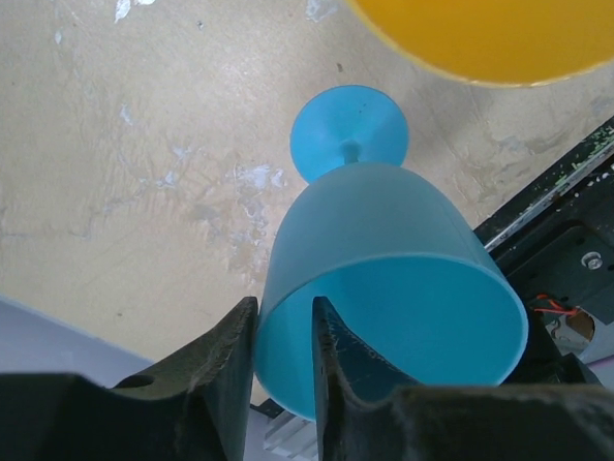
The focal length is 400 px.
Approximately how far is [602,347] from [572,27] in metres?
0.373

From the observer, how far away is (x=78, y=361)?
393 mm

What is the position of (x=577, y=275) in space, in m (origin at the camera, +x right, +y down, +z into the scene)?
(0.209, 0.035, 0.306)

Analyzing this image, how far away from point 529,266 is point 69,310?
387mm

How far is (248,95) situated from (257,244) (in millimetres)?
112

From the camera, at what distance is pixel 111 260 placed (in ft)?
1.050

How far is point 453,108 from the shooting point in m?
0.246

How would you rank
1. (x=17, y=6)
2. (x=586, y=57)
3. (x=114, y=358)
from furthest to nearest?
1. (x=114, y=358)
2. (x=17, y=6)
3. (x=586, y=57)

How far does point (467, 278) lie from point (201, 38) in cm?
19.0

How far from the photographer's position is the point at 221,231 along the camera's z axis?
302mm

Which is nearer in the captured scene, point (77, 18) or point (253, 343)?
point (253, 343)

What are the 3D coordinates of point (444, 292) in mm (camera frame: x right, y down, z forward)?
(54, 24, 156)

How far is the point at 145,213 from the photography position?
0.964ft

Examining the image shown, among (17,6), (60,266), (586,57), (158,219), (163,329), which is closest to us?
(586,57)

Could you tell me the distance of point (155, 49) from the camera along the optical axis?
0.755ft

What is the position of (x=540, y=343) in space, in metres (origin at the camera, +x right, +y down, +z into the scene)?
(0.163, 0.079, 0.276)

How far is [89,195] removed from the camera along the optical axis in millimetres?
286

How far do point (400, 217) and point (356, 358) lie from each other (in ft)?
0.145

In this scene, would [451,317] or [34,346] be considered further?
[34,346]

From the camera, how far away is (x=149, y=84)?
9.51 inches

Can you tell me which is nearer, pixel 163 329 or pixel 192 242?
pixel 192 242

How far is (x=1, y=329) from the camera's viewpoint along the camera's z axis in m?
0.374

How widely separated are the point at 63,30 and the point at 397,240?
231 mm
